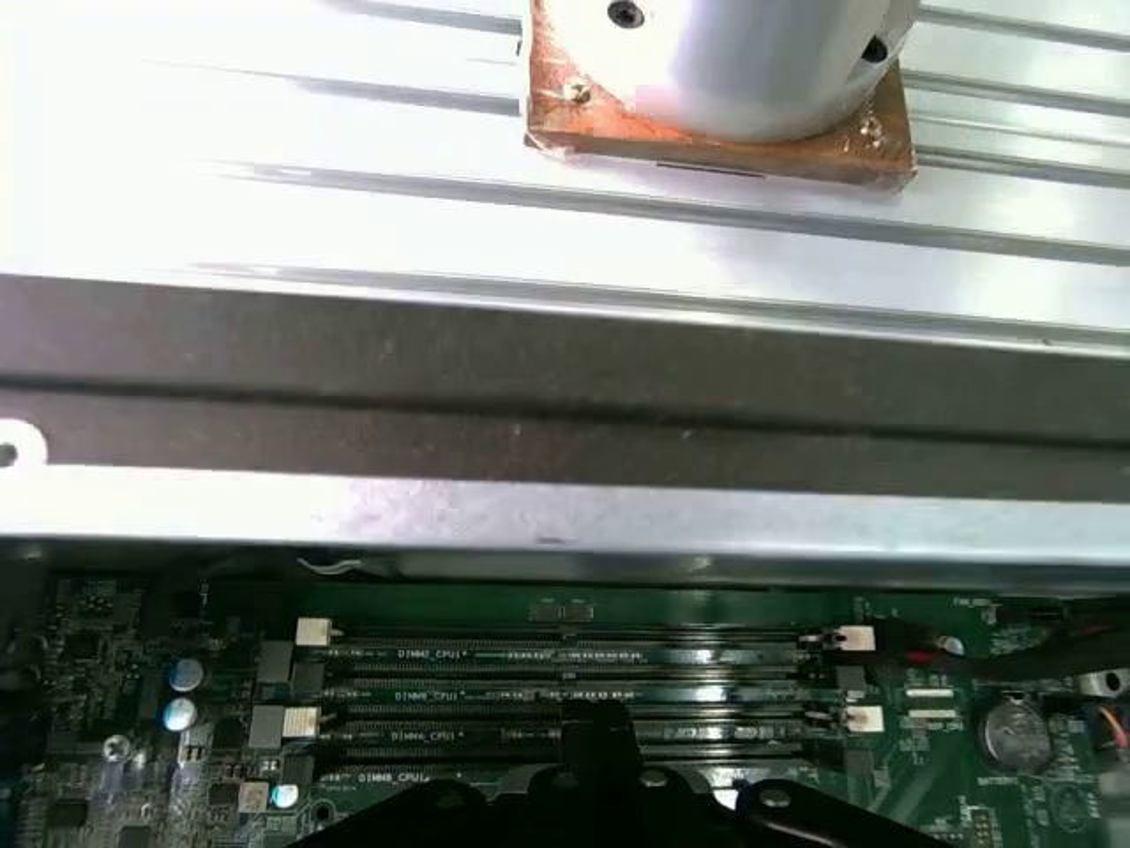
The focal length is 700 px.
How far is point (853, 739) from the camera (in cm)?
18.7
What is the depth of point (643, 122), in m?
0.26
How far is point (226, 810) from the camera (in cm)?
16.9
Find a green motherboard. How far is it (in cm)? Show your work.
Location: (230, 711)
Edges: (50, 711), (1044, 711)
Apparent size = 1044 − 50 = 994 px
True size ≈ 27.0 cm
Distance from the camera = focal length × true size ÷ apparent size = 700 × 27.0 ÷ 994 = 19.0 cm
